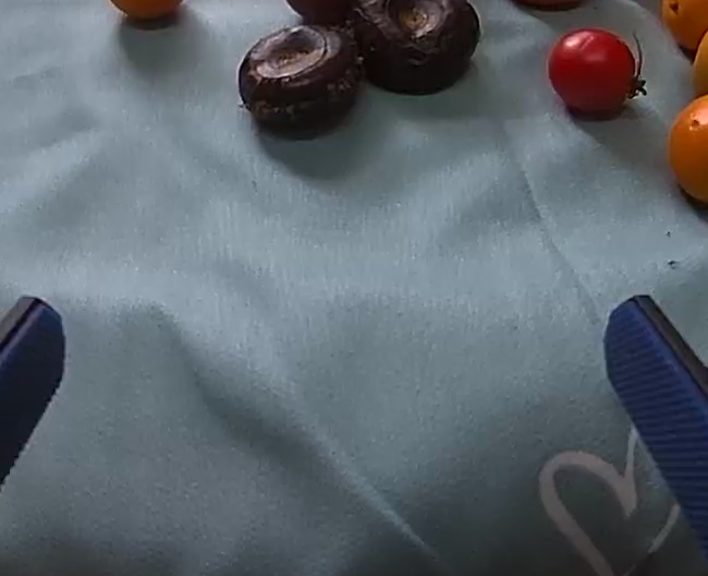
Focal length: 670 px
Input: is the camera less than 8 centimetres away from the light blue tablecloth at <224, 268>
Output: no
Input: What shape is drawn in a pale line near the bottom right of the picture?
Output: It looks like a heart outline, partly hidden by the gripper.
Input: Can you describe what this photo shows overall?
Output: Two dark brown, rounded objects with dented tops sit on a pale blue-green cloth, near a shiny red tomato-like fruit and several orange round fruits. More round items are cut off along the top and right edges. The two blue jaws of a gripper reach in from the left and right sides.
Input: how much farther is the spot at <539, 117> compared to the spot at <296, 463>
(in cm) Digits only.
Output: 7.1
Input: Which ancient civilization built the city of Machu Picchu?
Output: The Inca built Machu Picchu in the 15th century.
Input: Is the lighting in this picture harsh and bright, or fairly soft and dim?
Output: The lighting is fairly soft and dim, with gentle shadows.
